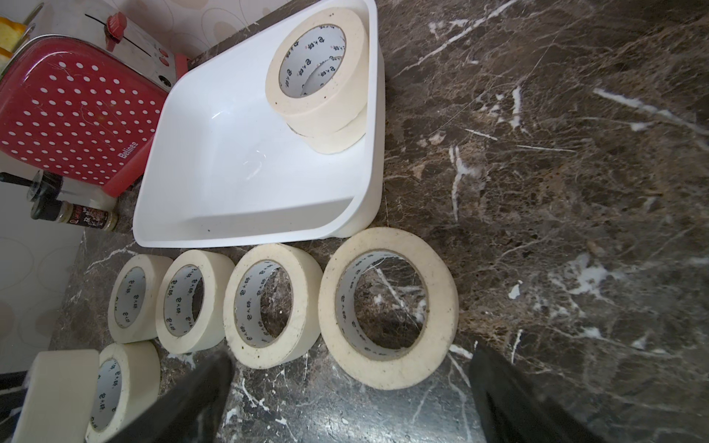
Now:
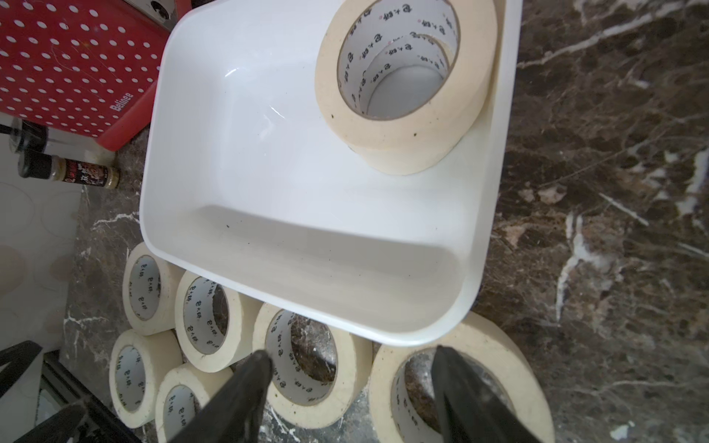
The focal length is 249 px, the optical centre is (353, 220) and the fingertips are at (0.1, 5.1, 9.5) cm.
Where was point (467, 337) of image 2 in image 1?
[384, 236]
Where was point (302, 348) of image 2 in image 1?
[270, 315]
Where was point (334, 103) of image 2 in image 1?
[277, 96]
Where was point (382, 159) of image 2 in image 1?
[312, 126]
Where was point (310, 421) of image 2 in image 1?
[271, 359]
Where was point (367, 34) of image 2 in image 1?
[299, 58]
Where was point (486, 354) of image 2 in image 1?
[399, 244]
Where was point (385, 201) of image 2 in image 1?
[328, 174]
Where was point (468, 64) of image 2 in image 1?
[350, 53]
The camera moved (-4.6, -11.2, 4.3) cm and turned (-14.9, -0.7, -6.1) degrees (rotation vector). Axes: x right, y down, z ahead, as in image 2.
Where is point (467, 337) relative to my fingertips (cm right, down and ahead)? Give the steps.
In image 1: (384, 236)
Lens distortion: small
Corrected for the turn = (384, 236) rotated by (14.9, 0.7, 6.1) degrees = (389, 174)
Shift in y = 174 − 337 = -163 px
Pixels from centre = 174 − 220 = -46 px
Depth = (focal length × move down − pixels from centre × move ahead) / shift = (249 × (-11.2) − (-46) × 4.3) / (-163) = (-2788.8 − (-197.8)) / (-163) = -2591 / (-163) = 15.9 cm
Right of the camera ≈ 7.3 cm
Down from the camera ≈ 7.1 cm
Offset = (right, down, depth) − fingertips = (7.3, 7.1, 15.9) − (0.1, 5.1, 9.5) = (7.2, 2.0, 6.4) cm
Between the fingers? no
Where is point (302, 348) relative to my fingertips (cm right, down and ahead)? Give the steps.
In image 1: (270, 315)
Lens distortion: small
Corrected for the turn = (270, 315) rotated by (14.9, 0.7, 6.1) degrees = (272, 238)
Shift in y = 238 − 348 = -110 px
Pixels from centre = 238 − 220 = 18 px
Depth = (focal length × move down − pixels from centre × move ahead) / shift = (249 × (-11.2) − 18 × 4.3) / (-110) = (-2788.8 − 77.4) / (-110) = -2866.2 / (-110) = 26.1 cm
Right of the camera ≈ -5.3 cm
Down from the camera ≈ 12.6 cm
Offset = (right, down, depth) − fingertips = (-5.3, 12.6, 26.1) − (0.1, 5.1, 9.5) = (-5.4, 7.5, 16.6) cm
Between the fingers? no
